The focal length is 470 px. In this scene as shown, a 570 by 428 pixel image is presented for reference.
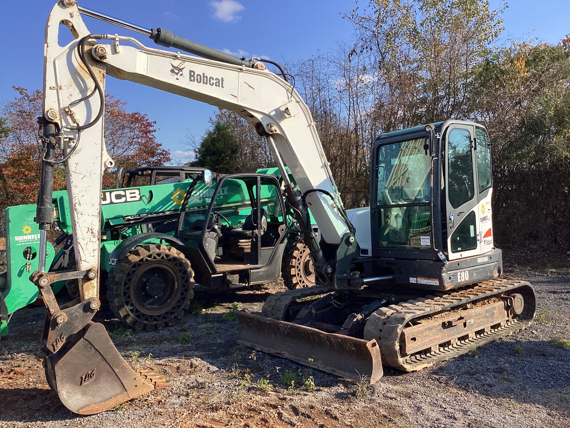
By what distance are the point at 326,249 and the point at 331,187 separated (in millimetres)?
759

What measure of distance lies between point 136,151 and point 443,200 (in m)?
16.8

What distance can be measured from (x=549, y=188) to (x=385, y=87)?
218 inches

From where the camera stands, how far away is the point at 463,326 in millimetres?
5379

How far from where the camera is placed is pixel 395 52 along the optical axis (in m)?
14.3

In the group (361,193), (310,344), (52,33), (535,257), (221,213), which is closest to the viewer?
(52,33)

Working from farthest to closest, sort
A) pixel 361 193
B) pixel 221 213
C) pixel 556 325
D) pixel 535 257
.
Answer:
pixel 361 193 → pixel 535 257 → pixel 221 213 → pixel 556 325

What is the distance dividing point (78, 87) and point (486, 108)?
36.7ft

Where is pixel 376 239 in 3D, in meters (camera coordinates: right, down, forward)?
(1.08, 0.30, 5.50)

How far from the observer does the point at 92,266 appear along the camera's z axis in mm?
4016

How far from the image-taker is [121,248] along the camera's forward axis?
22.3 ft

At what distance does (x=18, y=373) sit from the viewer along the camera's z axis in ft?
16.2

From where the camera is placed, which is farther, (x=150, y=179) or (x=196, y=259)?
(x=150, y=179)

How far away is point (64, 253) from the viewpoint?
7.47m

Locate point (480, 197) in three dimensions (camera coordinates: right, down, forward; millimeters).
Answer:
(2248, -190, 5387)

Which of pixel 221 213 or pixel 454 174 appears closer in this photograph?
pixel 454 174

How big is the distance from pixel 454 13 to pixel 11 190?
16.2 m

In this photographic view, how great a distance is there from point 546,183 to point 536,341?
6996 mm

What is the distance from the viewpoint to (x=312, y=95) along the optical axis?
16.2m

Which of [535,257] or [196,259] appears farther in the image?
[535,257]

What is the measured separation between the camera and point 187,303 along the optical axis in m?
6.98

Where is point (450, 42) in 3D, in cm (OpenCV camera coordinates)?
(473, -490, 1336)

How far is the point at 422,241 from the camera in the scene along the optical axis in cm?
506
